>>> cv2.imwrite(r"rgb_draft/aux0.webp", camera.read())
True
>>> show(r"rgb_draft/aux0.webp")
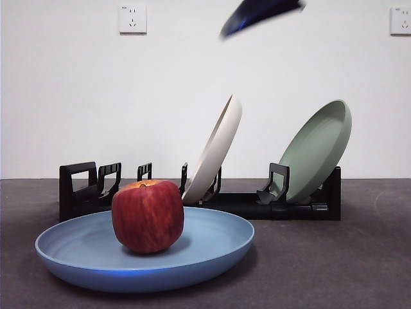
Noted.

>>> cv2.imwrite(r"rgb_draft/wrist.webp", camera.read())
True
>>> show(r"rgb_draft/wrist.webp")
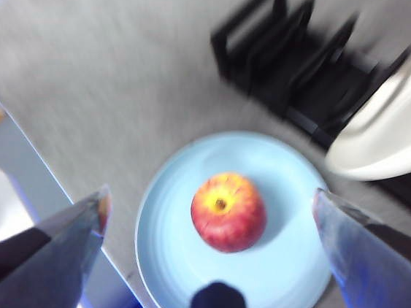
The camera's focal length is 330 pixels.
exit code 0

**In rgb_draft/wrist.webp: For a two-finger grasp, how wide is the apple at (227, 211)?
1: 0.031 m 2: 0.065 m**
2

